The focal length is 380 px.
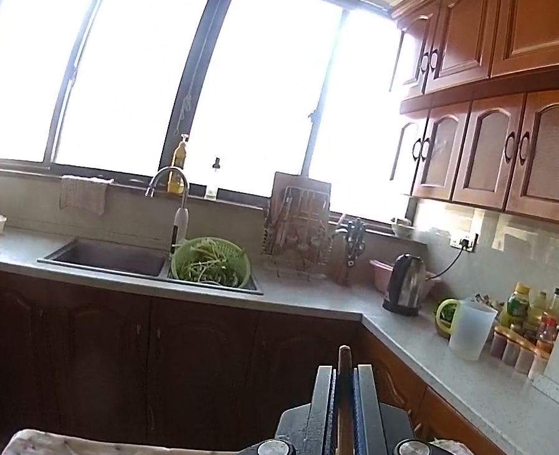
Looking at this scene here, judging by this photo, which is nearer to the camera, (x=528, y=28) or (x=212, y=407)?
(x=528, y=28)

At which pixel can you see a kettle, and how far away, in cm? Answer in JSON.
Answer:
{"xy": [404, 293], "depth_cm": 139.1}

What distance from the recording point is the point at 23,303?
1.068 meters

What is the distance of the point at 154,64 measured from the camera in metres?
1.775

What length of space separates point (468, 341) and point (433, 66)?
1.106 metres

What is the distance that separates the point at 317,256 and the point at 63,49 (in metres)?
1.711

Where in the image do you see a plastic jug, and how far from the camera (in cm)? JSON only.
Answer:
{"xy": [472, 330], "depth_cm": 100.7}

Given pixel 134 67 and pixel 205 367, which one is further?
pixel 134 67

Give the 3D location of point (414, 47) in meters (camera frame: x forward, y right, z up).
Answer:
(1.627, 0.603, 0.887)

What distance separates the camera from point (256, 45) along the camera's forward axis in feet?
6.099

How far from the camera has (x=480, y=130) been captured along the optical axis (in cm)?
125.3

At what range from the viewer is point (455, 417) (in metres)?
0.726

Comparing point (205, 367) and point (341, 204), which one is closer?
point (205, 367)

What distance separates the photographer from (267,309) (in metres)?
1.238

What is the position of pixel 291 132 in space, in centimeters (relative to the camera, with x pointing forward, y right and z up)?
(194.4, 5.1, 49.1)

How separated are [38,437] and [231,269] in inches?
41.47

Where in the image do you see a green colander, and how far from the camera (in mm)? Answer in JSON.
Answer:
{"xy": [210, 263], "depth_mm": 1450}

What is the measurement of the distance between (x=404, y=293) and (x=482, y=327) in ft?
1.358

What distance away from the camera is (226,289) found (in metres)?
1.272

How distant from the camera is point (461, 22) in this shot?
4.147 feet
